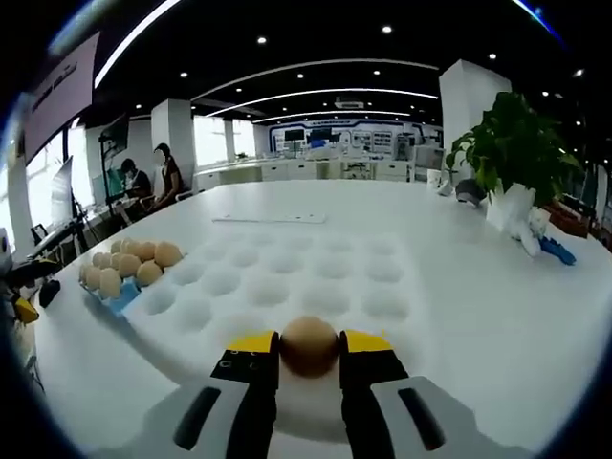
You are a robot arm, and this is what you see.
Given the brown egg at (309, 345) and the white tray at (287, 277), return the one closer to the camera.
The brown egg
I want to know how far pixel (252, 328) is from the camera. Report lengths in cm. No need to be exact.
About 14 cm
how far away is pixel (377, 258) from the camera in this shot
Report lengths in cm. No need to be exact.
About 22 cm
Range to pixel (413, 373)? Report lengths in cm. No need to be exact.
About 10 cm
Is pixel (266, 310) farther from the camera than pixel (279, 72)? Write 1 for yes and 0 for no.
0
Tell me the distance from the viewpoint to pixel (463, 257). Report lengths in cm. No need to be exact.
About 26 cm
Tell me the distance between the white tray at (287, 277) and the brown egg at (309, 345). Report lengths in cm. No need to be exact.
About 11 cm
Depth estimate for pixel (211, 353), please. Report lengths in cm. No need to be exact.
About 12 cm
